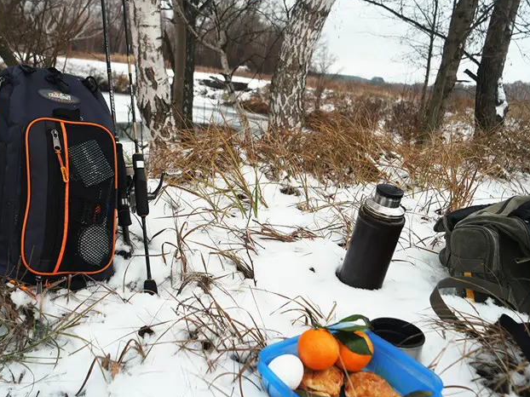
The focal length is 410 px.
If you measured from the camera, would the black thermos at pixel (373, 239) or the tangerine at pixel (318, 348) be closer?
=> tangerine
Length of the backpack mesh pocket at pixel (89, 200) (longest side)? In m, please. Round it. Digits only.
=> 0.31
How wide is the black thermos at pixel (373, 239), so I know how far to open the claw? In m, please. Round it. Digits only.
=> 0.10
The black thermos at pixel (373, 239), length end to end? In m, please. Round it. Digits only.
=> 0.23
Tell me the distance between the tangerine at pixel (318, 348) and the black thermos at pixel (373, 239). In m, please. Round it. Digits only.
=> 0.32
Grasp planning: width of the backpack mesh pocket at pixel (89, 200)? In m, please. Round it. Digits only.
=> 0.10
Along whichever side is longest, how long is the black plastic cup at pixel (400, 335)? In m, please. Round it. Digits only.
=> 0.10
For my lab report, what is the width of the tangerine at pixel (318, 348)? In m, please. Round it. Digits only.
=> 0.06
